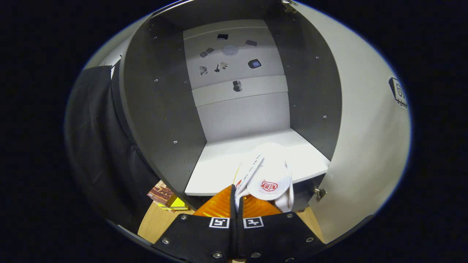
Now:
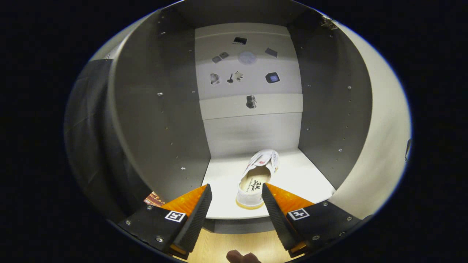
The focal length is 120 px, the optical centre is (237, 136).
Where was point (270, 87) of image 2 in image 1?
[253, 72]
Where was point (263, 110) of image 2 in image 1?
[249, 92]
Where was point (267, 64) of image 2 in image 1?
[249, 52]
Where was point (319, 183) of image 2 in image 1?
[313, 158]
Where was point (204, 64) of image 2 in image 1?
[193, 59]
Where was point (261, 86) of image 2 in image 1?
[245, 71]
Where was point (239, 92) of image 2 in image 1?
[226, 79]
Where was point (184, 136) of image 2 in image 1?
[178, 116]
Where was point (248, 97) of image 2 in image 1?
[234, 82]
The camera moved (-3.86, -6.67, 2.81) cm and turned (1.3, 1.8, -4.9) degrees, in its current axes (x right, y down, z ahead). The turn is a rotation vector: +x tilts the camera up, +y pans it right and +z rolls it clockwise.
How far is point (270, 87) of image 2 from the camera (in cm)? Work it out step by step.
In image 1: (253, 72)
Lens distortion: too large to triangulate
Depth ≈ 34.4 cm
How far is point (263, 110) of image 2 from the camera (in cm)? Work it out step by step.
In image 1: (249, 92)
Lens distortion: too large to triangulate
Depth ≈ 37.4 cm
